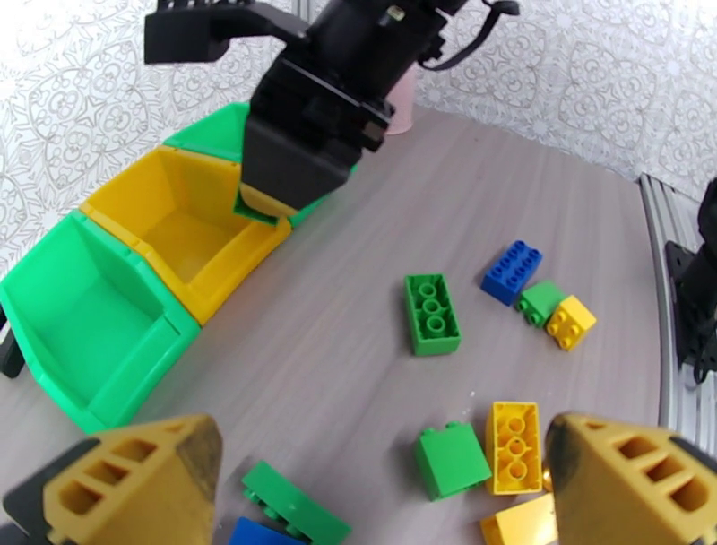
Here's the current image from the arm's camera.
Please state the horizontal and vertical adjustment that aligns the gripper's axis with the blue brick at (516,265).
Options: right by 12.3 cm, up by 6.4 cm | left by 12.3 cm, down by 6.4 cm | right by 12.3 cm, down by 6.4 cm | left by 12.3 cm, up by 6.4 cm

right by 12.3 cm, down by 6.4 cm

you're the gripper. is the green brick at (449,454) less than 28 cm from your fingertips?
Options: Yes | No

Yes

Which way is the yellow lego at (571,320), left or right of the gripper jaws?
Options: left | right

right

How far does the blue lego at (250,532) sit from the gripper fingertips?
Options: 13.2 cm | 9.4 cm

13.2 cm

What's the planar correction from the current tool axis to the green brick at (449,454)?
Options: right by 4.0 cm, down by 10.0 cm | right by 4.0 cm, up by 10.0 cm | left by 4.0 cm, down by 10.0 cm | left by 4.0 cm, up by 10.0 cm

right by 4.0 cm, down by 10.0 cm

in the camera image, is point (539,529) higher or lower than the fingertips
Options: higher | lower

lower

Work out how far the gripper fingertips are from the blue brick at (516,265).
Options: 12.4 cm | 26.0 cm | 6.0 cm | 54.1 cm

26.0 cm

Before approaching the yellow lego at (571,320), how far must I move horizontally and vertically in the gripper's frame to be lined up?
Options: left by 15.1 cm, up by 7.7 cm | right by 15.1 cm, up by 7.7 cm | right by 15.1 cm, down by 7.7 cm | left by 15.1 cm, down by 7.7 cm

right by 15.1 cm, down by 7.7 cm

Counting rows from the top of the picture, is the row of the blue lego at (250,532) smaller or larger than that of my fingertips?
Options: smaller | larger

larger

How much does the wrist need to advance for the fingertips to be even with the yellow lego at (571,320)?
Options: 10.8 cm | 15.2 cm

15.2 cm

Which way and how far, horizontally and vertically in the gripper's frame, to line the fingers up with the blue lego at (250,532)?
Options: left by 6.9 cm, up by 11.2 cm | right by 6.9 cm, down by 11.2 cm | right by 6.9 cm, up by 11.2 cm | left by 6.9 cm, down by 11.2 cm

left by 6.9 cm, down by 11.2 cm

